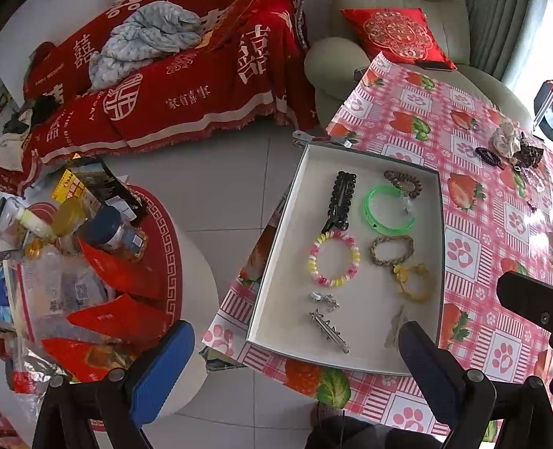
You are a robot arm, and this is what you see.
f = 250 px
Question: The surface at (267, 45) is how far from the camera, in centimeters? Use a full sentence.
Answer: The distance between the lens and the surface at (267, 45) is 77.7 cm.

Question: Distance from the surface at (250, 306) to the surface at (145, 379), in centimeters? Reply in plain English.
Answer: Straight-line distance, the surface at (145, 379) to the surface at (250, 306): 22.3 cm.

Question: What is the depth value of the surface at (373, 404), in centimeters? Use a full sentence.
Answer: The surface at (373, 404) lies at roughly 21.1 cm from the camera.

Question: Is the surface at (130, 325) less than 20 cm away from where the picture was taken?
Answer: no

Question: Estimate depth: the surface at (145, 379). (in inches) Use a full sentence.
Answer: The surface at (145, 379) lies at roughly 2.5 in from the camera.

